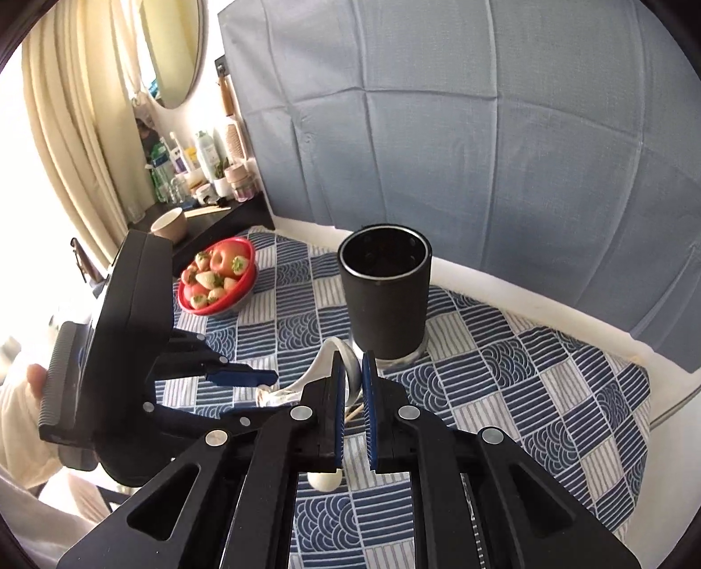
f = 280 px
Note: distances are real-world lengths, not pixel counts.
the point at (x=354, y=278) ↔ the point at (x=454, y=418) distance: 8.6 inches
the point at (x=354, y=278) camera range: 11.1 inches
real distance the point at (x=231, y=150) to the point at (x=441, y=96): 22.5 inches
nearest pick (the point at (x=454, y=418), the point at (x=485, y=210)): the point at (x=454, y=418)
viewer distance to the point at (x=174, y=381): 15.2 inches
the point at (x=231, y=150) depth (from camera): 25.1 inches
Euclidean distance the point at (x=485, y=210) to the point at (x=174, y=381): 23.3 inches
